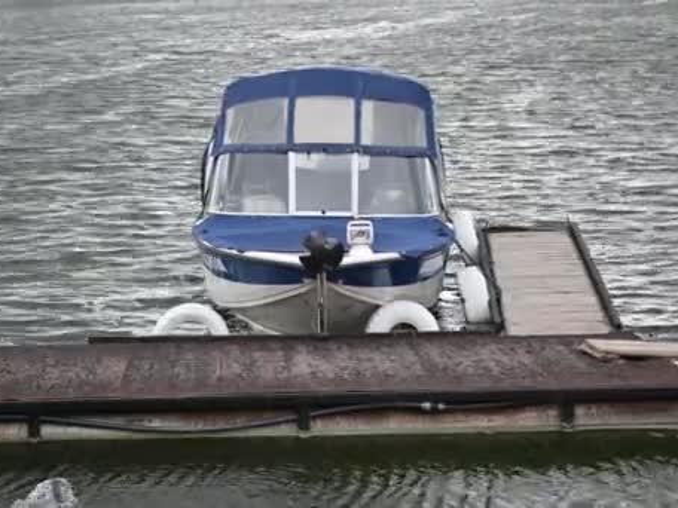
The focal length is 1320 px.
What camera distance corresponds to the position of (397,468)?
49.0 feet

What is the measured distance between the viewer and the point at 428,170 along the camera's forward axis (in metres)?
20.7

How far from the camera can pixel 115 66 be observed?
62.7 metres

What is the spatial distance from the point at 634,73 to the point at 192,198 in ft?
90.3

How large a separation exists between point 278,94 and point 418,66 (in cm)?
4030

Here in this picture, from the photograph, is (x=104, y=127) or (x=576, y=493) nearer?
(x=576, y=493)

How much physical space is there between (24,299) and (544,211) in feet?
41.7

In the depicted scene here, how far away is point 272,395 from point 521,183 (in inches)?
799

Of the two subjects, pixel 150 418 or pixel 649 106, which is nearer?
pixel 150 418

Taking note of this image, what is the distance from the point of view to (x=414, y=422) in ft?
49.1

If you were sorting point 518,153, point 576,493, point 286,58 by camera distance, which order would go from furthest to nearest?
point 286,58 > point 518,153 > point 576,493

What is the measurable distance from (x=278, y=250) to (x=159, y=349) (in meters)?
2.58

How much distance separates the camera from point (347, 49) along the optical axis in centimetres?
6876

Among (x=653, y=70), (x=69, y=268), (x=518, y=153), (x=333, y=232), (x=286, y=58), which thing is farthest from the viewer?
(x=286, y=58)

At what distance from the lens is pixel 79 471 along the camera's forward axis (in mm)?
14785

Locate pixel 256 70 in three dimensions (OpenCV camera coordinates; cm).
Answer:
(-384, -854, 6114)

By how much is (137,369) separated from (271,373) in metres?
1.63

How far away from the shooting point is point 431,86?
5318 centimetres

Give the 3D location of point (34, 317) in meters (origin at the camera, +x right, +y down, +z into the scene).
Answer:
(-5.19, 1.08, 22.39)

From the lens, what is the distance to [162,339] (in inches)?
667

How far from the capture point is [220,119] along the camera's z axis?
70.5ft

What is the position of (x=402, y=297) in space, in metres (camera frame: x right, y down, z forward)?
(0.89, 0.62, 18.61)

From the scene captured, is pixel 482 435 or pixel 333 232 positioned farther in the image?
pixel 333 232
